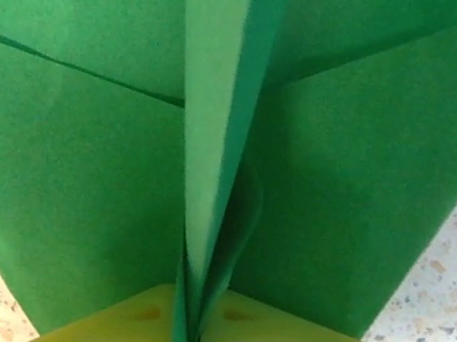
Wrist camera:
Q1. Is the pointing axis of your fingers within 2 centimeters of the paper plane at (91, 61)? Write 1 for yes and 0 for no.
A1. 0

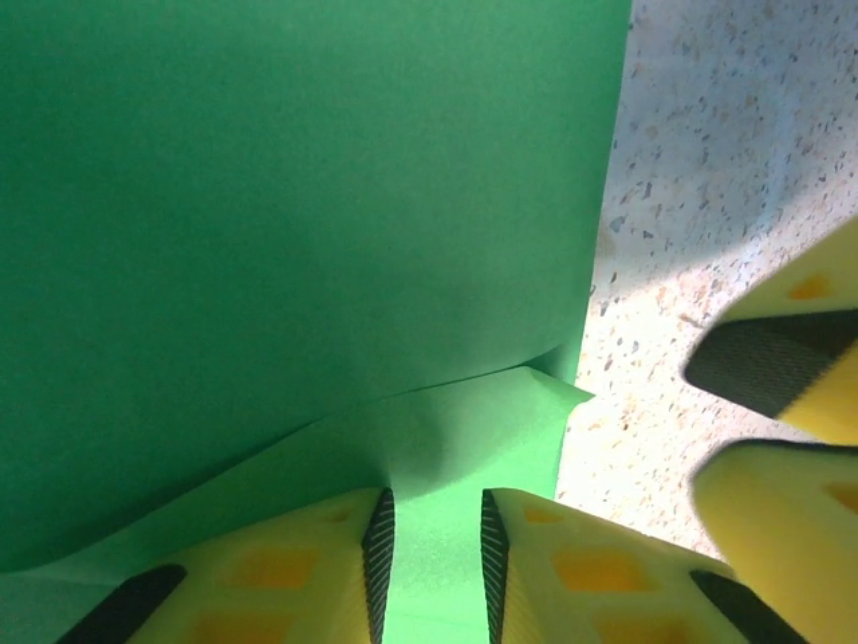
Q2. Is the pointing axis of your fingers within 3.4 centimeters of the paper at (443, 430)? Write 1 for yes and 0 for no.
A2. 1

